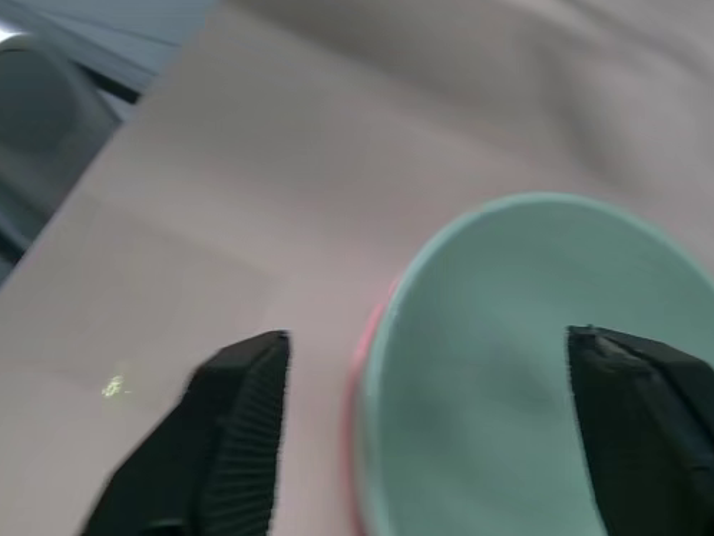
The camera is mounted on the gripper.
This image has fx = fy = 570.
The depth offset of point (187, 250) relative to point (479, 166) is -4 cm.
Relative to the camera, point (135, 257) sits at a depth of 19 cm.
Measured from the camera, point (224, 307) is 19 cm away.
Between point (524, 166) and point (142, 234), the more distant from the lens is point (524, 166).
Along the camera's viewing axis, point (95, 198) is 19 cm out.
